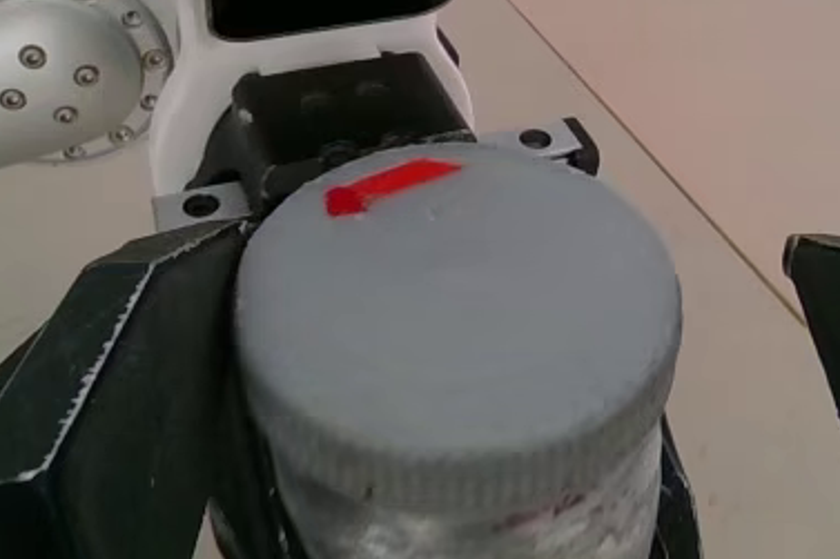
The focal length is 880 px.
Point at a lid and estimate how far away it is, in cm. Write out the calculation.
Position in the image: (455, 312)
Edges: (237, 328), (680, 328)
Size in pixels = 680 - 237 = 443 px
Physical size: about 4.5 cm
Depth = focal length * physical size / size in pixels = 880 * 4.5 / 443 = 8.9 cm
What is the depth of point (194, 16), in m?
0.138
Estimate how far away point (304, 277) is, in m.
0.093
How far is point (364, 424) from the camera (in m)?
0.079
